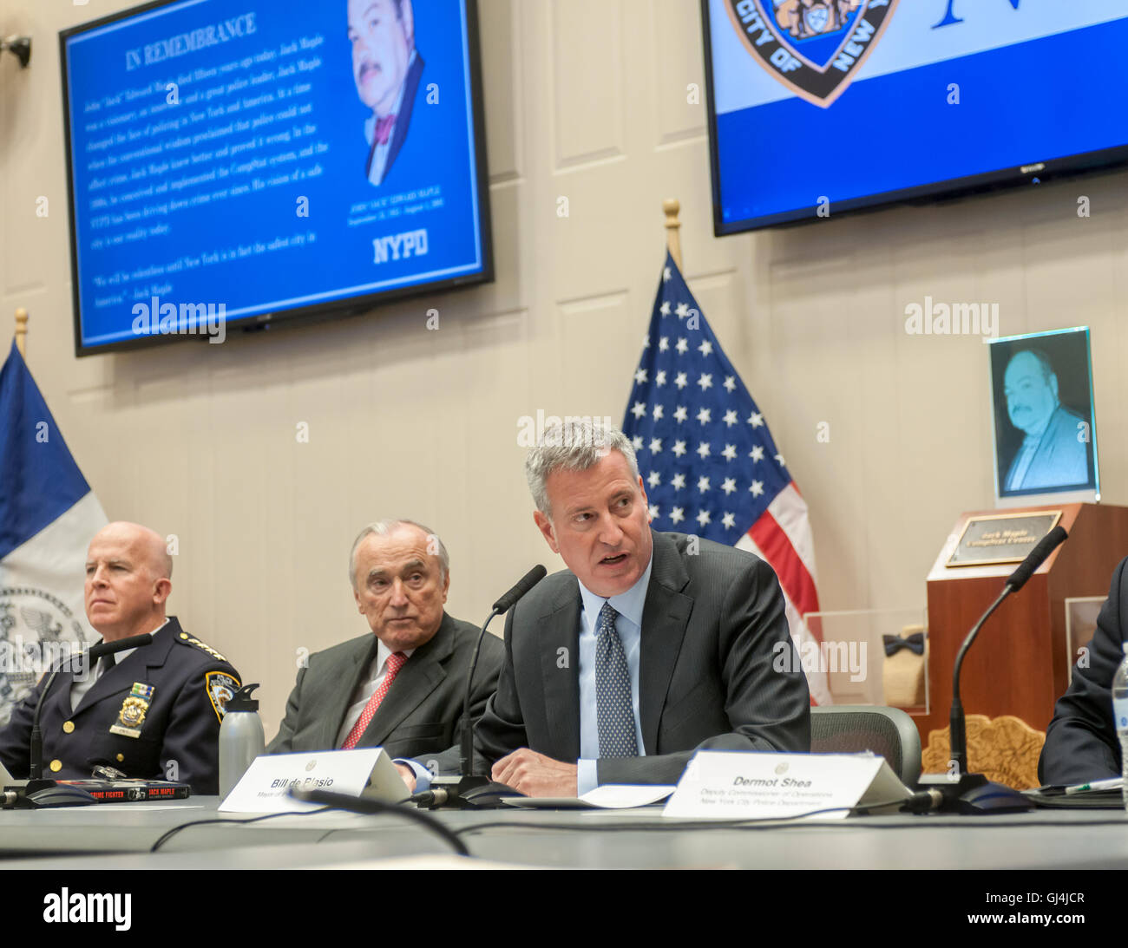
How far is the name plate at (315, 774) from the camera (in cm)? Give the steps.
Edge pixels: (218, 807), (411, 794)
True size parallel to the image plane ≈ 26.5 cm
Apparent size = sqrt((411 - 218)^2 + (807 - 794)^2) = 193 px
Focal length ≈ 1410 px
Distance from the camera = focal length * true size / apparent size = 1410 * 26.5 / 193 = 193.6 cm
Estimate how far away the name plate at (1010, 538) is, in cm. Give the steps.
Edge pixels: (945, 565), (1060, 512)
True size parallel to the image plane ≈ 30.2 cm
Apparent size = sqrt((1060 - 945)^2 + (565 - 512)^2) = 127 px
Distance from the camera = focal length * true size / apparent size = 1410 * 30.2 / 127 = 335.3 cm
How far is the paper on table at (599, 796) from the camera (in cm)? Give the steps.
Edge pixels: (502, 797), (669, 797)
True size parallel to the image plane ≈ 22.7 cm
Apparent size = 669 - 502 = 167 px
Distance from the camera = focal length * true size / apparent size = 1410 * 22.7 / 167 = 191.7 cm
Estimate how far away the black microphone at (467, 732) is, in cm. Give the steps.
Edge pixels: (538, 563), (449, 806)
True size parallel to the image plane ≈ 41.4 cm
Apparent size = sqrt((538 - 449)^2 + (806 - 563)^2) = 259 px
Distance from the camera = focal length * true size / apparent size = 1410 * 41.4 / 259 = 225.4 cm
